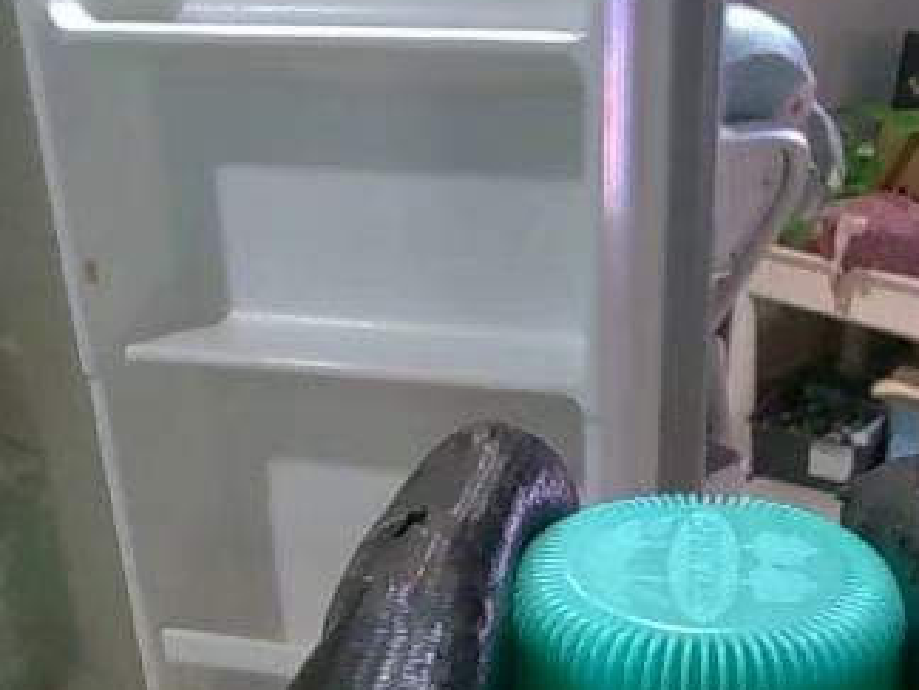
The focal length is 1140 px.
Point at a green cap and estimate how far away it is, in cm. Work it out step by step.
Position in the image: (704, 643)
Edges: (517, 681), (897, 681)
Span in pixels = 897 - 517 = 380 px
Real span: about 2.7 cm
Depth = focal length * real span / span in pixels = 1140 * 2.7 / 380 = 8.1 cm
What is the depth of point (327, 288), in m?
0.762
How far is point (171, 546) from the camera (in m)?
0.820
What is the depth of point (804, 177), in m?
1.060
